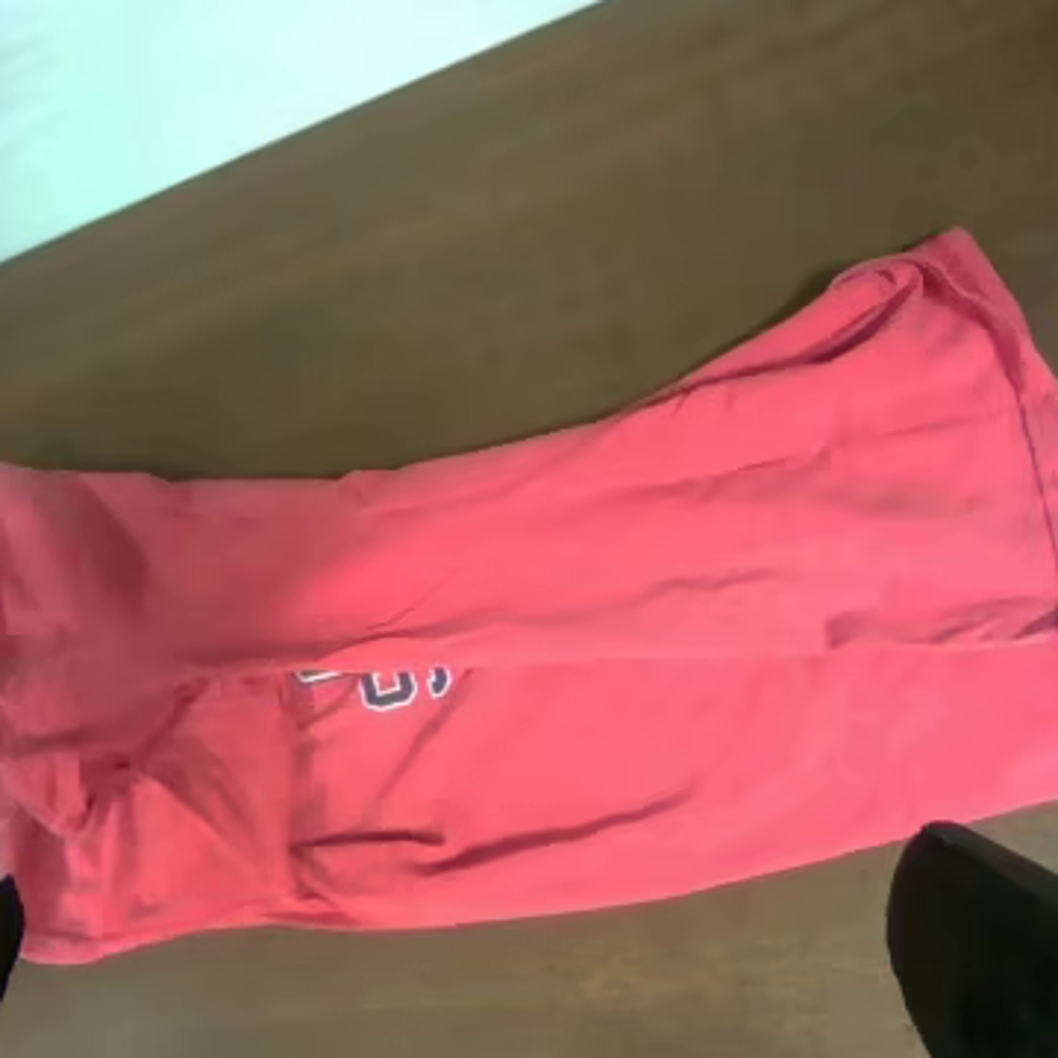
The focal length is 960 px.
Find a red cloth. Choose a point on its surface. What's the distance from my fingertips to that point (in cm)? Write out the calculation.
Where the fingertips would meet: pixel (445, 876), depth: about 9.5 cm
Red cloth: pixel (771, 618), depth: about 45.1 cm
Forward = object depth - fingertip depth = 45.1 - 9.5 = 35.6 cm
Right of the fingertips: about 15.4 cm
Down from the fingertips: about 0.9 cm
Total distance = sqrt(forward^2 + right^2 + down^2) = sqrt(35.6^2 + 15.4^2 + 0.9^2) = 38.8 cm
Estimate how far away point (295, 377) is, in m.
0.625
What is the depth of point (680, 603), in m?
0.468
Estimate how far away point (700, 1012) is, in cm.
41.1
